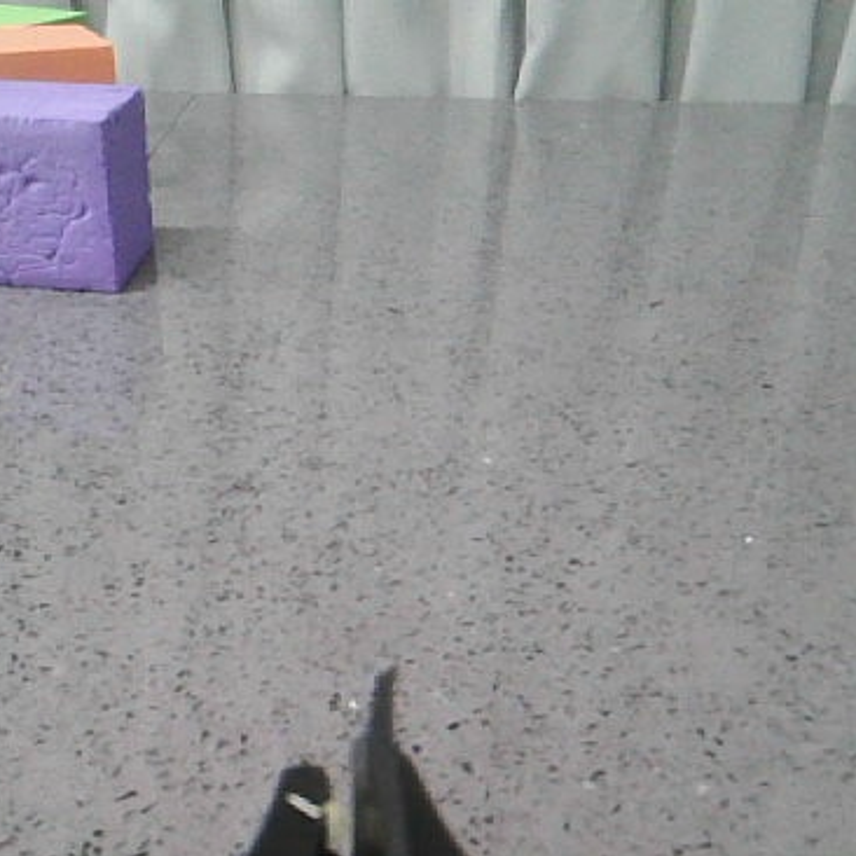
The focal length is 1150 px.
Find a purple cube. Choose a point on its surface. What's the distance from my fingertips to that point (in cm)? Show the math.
Where the fingertips would meet: pixel (358, 850), depth ≈ 11.7 cm
Purple cube: pixel (43, 157), depth ≈ 39.5 cm
Forward = object depth - fingertip depth = 39.5 - 11.7 = 27.8 cm
Right of the fingertips ≈ -10.0 cm
Down from the fingertips ≈ -16.0 cm
Straight-line distance = √(forward² + right² + down²) = √(27.8² + (-10.0)² + (-16.0)²) = 33.6 cm
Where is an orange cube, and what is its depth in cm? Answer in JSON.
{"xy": [43, 52], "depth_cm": 48.4}
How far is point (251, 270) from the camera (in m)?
0.44
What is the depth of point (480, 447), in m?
0.32
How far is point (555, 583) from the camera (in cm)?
26.4
